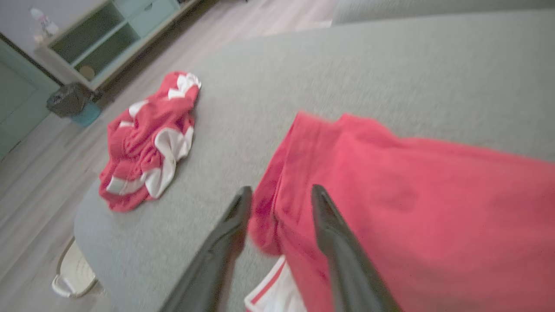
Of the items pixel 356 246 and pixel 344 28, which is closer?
pixel 356 246

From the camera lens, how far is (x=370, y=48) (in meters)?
0.249

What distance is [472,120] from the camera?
154 millimetres

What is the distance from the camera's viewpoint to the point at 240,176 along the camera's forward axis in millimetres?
217

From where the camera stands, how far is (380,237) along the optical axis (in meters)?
0.117

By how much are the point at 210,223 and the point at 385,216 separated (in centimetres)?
15.4

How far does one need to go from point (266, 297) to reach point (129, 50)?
226.3 cm

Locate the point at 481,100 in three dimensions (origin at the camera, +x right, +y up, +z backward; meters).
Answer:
(0.157, 0.057, -0.160)

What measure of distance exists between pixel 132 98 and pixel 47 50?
555 mm

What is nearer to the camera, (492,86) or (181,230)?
(492,86)

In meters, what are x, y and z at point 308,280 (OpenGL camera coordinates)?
(0.018, -0.060, -0.121)

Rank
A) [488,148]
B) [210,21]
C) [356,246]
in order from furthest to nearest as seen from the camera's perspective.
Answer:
[210,21] → [488,148] → [356,246]

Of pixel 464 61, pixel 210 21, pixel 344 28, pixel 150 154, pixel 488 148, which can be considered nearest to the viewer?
pixel 488 148

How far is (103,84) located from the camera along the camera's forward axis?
5.317 feet

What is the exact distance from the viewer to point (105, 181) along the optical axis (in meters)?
0.284

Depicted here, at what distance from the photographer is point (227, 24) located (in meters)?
1.652

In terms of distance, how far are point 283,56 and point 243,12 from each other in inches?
70.09

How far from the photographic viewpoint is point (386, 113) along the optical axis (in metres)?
0.186

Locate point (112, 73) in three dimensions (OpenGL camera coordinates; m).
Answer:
(-1.282, 0.779, -1.614)

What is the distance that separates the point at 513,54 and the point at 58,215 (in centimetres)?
165.3

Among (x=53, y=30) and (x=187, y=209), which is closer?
(x=187, y=209)

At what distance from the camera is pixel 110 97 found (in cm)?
176.8

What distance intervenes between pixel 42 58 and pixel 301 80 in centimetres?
214.2
